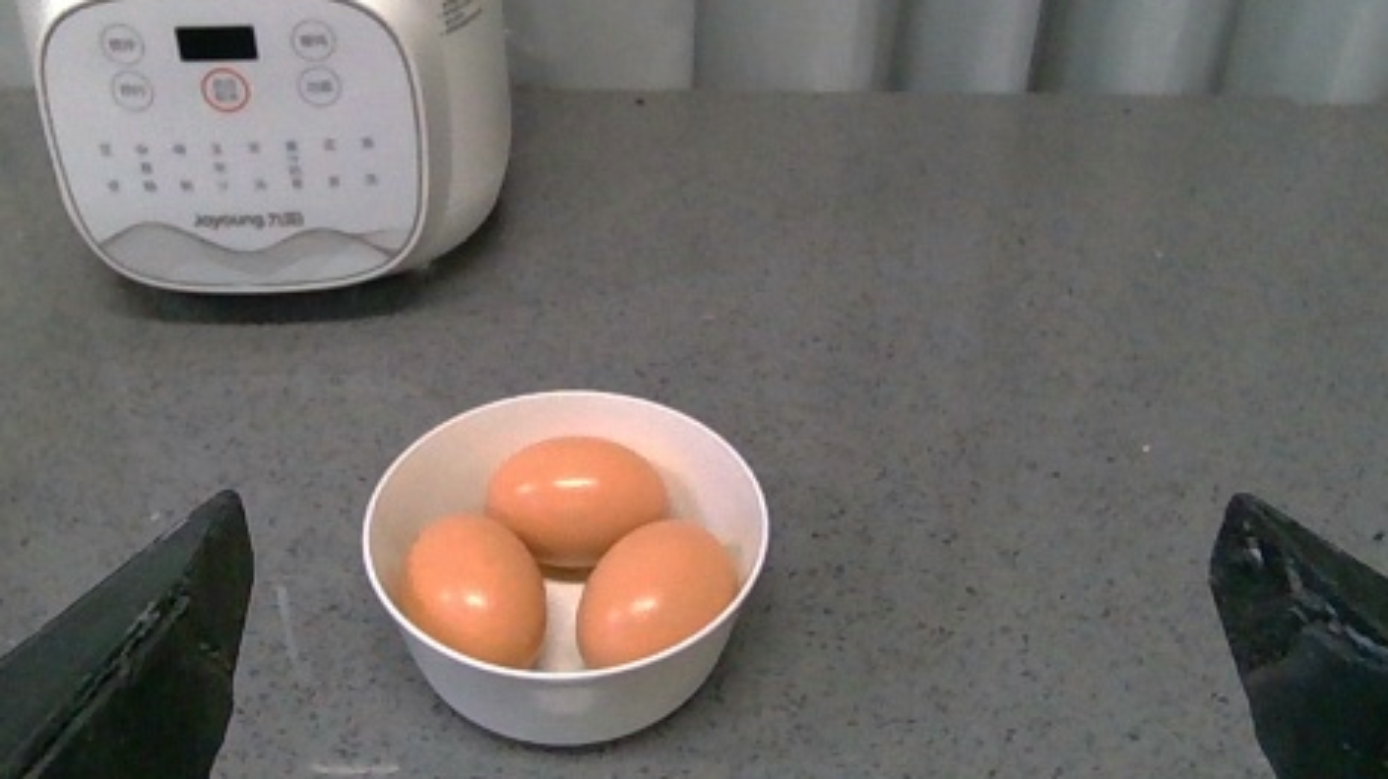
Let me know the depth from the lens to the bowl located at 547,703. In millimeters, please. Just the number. 315
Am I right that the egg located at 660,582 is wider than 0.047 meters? no
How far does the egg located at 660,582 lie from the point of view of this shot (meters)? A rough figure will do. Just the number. 0.33
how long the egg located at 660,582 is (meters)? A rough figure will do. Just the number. 0.05
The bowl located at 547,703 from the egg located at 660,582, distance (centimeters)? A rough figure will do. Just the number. 4
